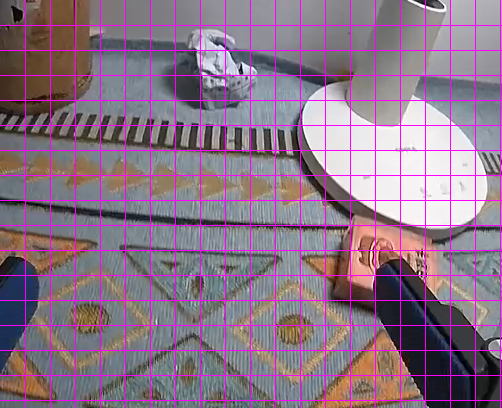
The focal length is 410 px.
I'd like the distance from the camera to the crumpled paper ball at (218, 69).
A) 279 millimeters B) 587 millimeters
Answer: A)
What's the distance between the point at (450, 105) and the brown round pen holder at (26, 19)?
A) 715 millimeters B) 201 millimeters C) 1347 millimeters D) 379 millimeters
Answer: D)
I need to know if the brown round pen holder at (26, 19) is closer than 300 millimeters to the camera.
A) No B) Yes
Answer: B)
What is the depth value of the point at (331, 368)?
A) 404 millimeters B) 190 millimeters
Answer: B)
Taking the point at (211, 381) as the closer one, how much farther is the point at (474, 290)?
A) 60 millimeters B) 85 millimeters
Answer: A)
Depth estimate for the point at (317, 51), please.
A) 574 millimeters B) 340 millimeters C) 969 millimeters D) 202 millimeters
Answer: B)
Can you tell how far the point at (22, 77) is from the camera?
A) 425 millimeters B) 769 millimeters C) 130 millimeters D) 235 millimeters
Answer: D)
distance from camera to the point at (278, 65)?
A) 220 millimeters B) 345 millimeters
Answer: B)
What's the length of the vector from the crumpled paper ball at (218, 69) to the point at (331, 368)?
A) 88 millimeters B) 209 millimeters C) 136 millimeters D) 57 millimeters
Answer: B)
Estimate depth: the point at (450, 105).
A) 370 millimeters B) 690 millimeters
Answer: A)
